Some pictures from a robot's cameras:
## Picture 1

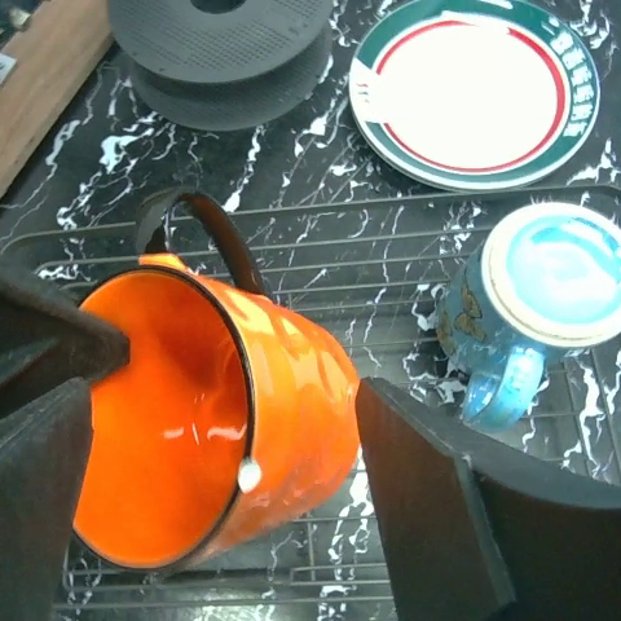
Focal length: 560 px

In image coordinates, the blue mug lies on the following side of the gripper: right.
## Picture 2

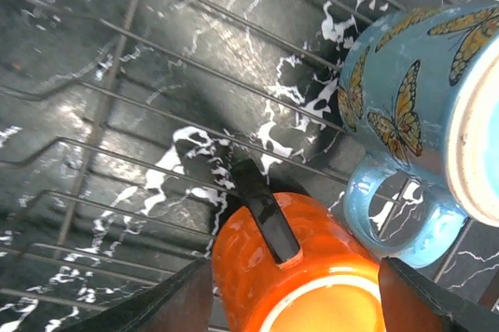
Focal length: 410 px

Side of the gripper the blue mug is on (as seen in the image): right
